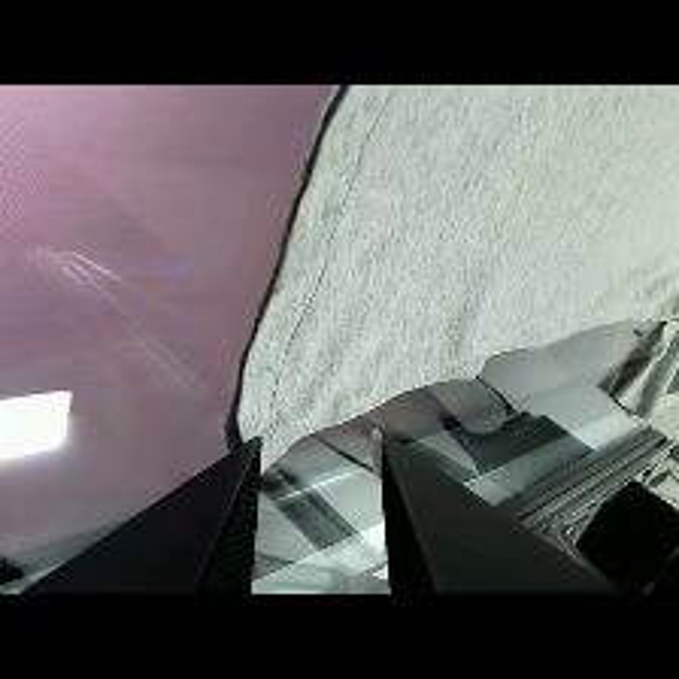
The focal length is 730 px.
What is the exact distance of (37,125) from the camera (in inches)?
4.84

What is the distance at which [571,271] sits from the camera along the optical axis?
1.055 ft

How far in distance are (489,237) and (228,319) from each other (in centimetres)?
11.0

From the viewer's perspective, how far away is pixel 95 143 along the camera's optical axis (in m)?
0.13

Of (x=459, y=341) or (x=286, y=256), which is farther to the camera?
(x=459, y=341)

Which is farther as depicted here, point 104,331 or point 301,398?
point 301,398

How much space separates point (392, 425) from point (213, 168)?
16.5 cm

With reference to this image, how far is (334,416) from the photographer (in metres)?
0.25

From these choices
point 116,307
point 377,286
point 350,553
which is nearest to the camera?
point 116,307

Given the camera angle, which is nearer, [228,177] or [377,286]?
[228,177]

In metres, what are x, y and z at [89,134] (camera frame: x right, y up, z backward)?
(-0.041, 0.039, -0.130)

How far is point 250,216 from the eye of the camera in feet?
0.55

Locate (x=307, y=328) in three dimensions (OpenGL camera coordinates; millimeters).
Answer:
(-2, 6, -206)

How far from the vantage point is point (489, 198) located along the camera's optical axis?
236mm

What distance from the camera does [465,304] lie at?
0.27m

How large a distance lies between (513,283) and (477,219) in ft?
0.18

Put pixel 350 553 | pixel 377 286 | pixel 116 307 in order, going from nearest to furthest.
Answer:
pixel 116 307
pixel 377 286
pixel 350 553

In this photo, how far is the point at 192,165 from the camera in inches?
5.88

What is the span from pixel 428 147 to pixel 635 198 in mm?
172

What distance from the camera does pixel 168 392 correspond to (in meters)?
0.18

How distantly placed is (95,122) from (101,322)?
0.146 feet

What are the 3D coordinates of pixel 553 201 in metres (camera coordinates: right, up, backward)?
(0.088, 0.055, -0.269)

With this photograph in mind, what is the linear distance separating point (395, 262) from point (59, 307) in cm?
10.6
